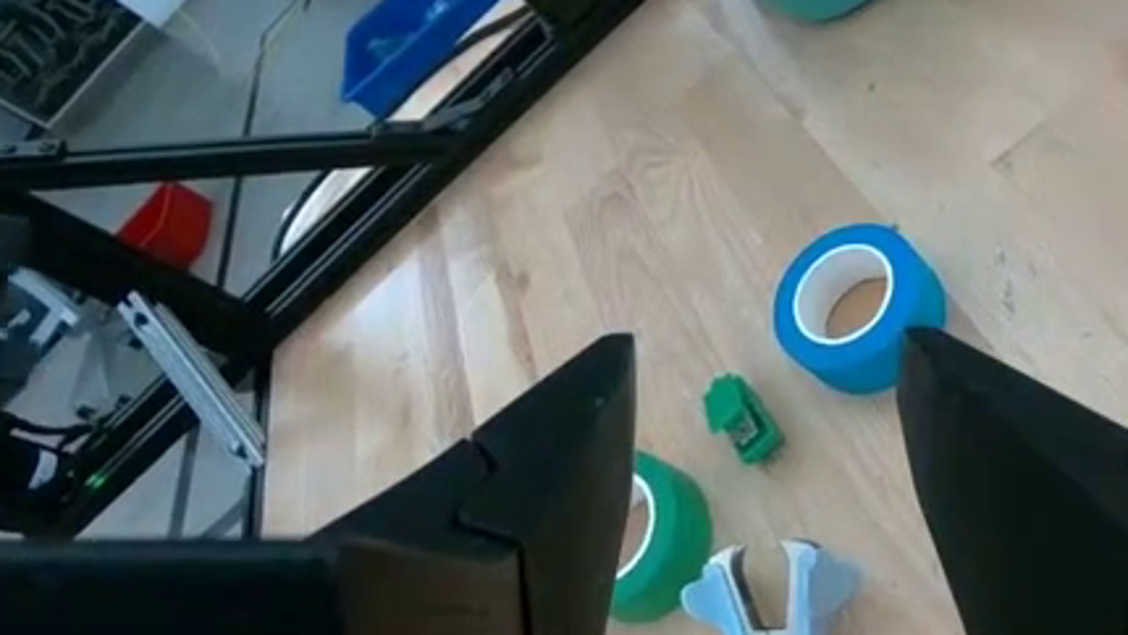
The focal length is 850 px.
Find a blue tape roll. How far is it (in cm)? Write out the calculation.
Location: (856, 253)
Endpoints: (805, 369), (906, 245)
Span in pixels = sqrt((906 - 805)**2 + (369 - 245)**2) = 160 px
True span ~ 6.0 cm
Distance from the camera = focal length * true span / span in pixels = 850 * 6.0 / 160 = 31.9 cm
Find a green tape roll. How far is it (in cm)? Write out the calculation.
Location: (664, 565)
Endpoints: (653, 621), (679, 471)
Span in pixels = sqrt((679 - 653)**2 + (621 - 471)**2) = 152 px
True span ~ 5.5 cm
Distance from the camera = focal length * true span / span in pixels = 850 * 5.5 / 152 = 30.8 cm
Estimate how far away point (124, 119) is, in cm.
472.1
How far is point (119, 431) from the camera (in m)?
0.702
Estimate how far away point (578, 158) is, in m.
0.541
